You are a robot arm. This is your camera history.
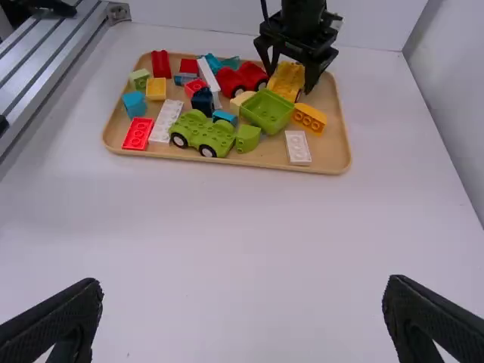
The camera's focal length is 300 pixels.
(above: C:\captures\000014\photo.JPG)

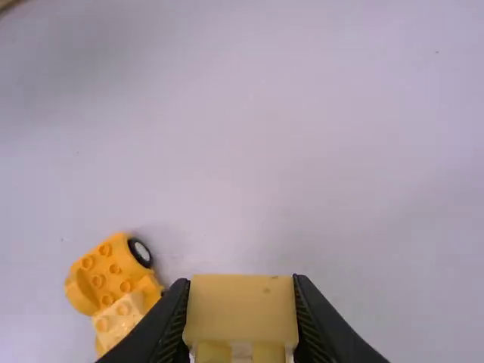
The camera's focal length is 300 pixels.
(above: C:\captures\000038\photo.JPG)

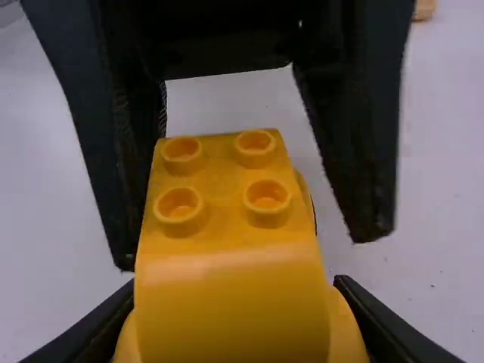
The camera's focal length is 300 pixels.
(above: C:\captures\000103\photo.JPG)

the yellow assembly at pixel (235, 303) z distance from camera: 5 cm
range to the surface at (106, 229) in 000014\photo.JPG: 37 cm
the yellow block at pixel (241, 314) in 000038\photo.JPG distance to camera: 8 cm
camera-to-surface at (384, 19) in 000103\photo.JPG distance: 6 cm
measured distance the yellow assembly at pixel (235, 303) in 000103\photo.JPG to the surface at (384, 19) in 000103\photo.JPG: 6 cm
